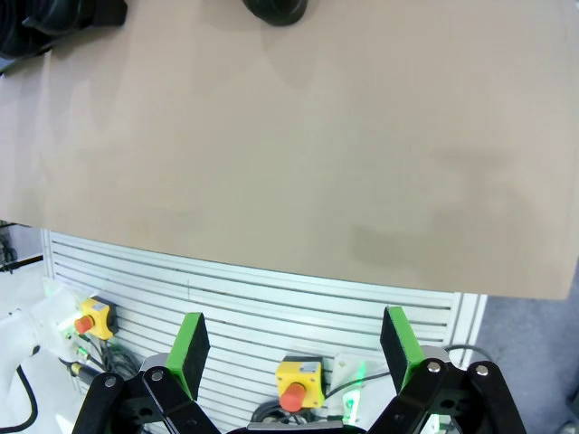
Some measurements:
Question: Is the spot at pixel (x=111, y=192) or the spot at pixel (x=385, y=20) the nearer one?
Answer: spot at pixel (x=385, y=20)

Question: How far would I have to move to get from the spot at pixel (x=501, y=218) to the spot at pixel (x=111, y=192) in a straight line (centimetres)? A rough figure will do.
Answer: 53

Question: Could you estimate how far the spot at pixel (x=333, y=194) is from the camera (centimetres)? A rough figure will do.
Answer: 37

